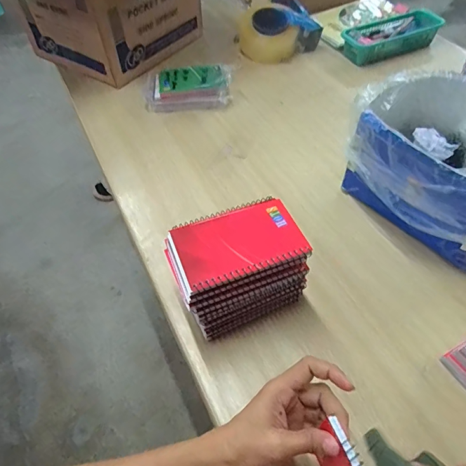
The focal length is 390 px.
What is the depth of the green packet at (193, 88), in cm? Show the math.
Edge pixels: (146, 91), (229, 85)
Actual size: about 16.5 cm
Apparent size = sqrt((229 - 146)^2 + (91 - 85)^2) = 83 px
Depth = focal length * actual size / apparent size = 390 * 16.5 / 83 = 77.5 cm
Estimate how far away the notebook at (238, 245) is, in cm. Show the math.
Edge pixels: (177, 270), (296, 223)
Actual size: about 13.5 cm
Apparent size = sqrt((296 - 177)^2 + (270 - 223)^2) = 128 px
Depth = focal length * actual size / apparent size = 390 * 13.5 / 128 = 41.1 cm
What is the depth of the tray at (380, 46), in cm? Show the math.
Edge pixels: (342, 51), (445, 22)
Actual size: about 23.9 cm
Apparent size = sqrt((445 - 342)^2 + (51 - 22)^2) = 107 px
Depth = focal length * actual size / apparent size = 390 * 23.9 / 107 = 87.1 cm
